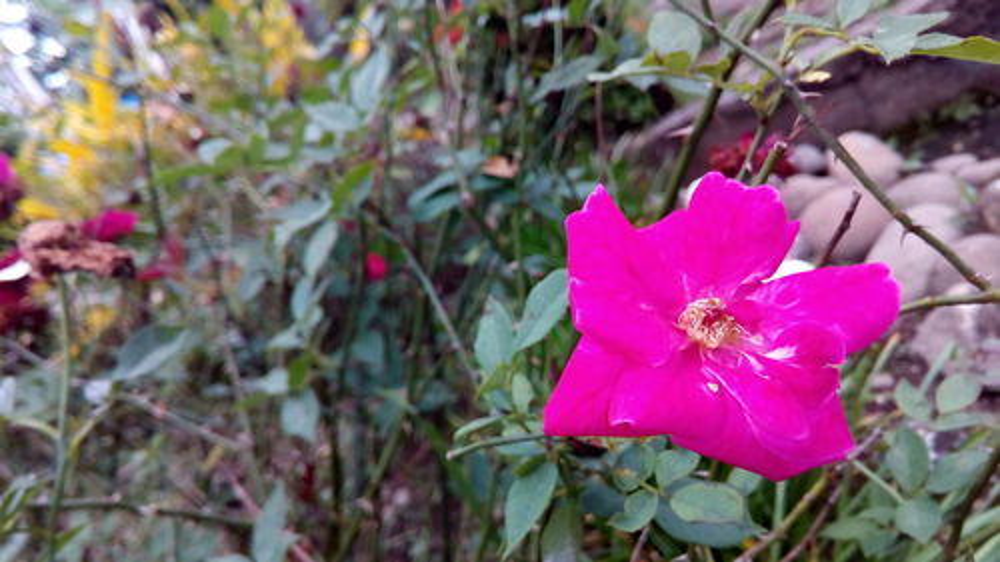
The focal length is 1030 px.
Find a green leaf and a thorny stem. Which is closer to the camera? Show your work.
Green leaf: pixel (527, 503), depth ≈ 24.2 cm
Thorny stem: pixel (145, 511), depth ≈ 33.9 cm
Compare the depths: 24.2 < 33.9
Closer to the camera: green leaf
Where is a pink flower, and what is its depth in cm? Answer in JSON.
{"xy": [713, 333], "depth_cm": 21.3}
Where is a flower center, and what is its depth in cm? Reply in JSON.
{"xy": [709, 323], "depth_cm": 21.3}
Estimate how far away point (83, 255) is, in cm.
32.9
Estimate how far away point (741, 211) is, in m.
0.20
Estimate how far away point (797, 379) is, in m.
0.20
